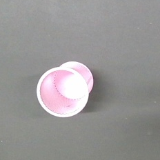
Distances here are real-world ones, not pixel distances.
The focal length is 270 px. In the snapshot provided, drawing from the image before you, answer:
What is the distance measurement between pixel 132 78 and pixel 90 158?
0.203m

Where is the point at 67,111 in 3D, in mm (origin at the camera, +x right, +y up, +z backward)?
(-20, -56, -492)

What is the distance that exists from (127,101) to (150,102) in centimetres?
5.0

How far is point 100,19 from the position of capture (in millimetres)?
534

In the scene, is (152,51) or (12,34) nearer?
(152,51)

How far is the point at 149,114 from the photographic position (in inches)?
21.88

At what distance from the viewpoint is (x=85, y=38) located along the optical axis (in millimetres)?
547

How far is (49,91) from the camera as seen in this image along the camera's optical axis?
52.7 cm

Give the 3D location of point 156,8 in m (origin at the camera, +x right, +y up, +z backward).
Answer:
(0.151, 0.143, -0.510)

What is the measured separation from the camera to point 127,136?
1.884ft

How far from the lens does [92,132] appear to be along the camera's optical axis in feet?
1.923

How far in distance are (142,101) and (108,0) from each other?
0.710ft

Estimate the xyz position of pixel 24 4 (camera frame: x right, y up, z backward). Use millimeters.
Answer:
(-107, 150, -555)

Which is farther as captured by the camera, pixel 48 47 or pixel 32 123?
pixel 32 123

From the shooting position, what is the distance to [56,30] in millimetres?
554

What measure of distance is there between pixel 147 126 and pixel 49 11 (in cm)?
31.2

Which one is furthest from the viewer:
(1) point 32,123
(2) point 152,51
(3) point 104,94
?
(1) point 32,123

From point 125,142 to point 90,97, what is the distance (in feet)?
0.415

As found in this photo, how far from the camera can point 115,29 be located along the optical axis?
0.533m

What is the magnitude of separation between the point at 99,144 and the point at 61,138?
8.5 cm

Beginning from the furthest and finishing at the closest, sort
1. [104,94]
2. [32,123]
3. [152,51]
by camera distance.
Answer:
[32,123], [104,94], [152,51]

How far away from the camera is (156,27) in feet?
1.700
